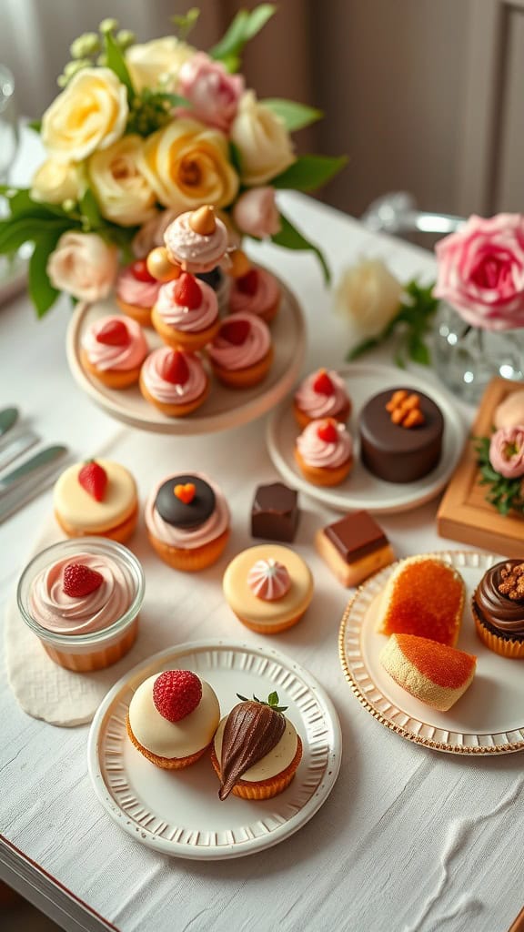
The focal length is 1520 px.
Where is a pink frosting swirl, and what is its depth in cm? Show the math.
Location: (82, 606)
Opposite edges: (31, 610), (134, 583)
Span in pixels = sqrt((134 - 31)^2 + (610 - 583)^2) = 106 px
Actual span ≈ 7.5 cm
Distance = focal length * actual span / span in pixels = 1520 * 7.5 / 106 = 107.5 cm
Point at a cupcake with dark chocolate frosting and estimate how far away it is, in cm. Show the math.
Location: (256, 750)
Opposite edges: (246, 799), (271, 693)
Span in pixels = sqrt((271 - 246)^2 + (799 - 693)^2) = 109 px
Actual span ≈ 7.3 cm
Distance = focal length * actual span / span in pixels = 1520 * 7.3 / 109 = 101.8 cm
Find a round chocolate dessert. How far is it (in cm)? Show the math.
Location: (400, 435)
Opposite edges: (398, 481), (403, 389)
Span in pixels = sqrt((403 - 398)^2 + (481 - 389)^2) = 92 px
Actual span ≈ 7.3 cm
Distance = focal length * actual span / span in pixels = 1520 * 7.3 / 92 = 120.6 cm
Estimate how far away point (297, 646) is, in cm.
111.7
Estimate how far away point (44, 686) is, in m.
1.096
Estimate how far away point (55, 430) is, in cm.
128.6
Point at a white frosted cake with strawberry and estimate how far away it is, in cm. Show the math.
Location: (173, 719)
Opposite edges: (158, 766), (187, 670)
Span in pixels = sqrt((187 - 158)^2 + (766 - 670)^2) = 100 px
Actual span ≈ 6.8 cm
Distance = focal length * actual span / span in pixels = 1520 * 6.8 / 100 = 103.4 cm
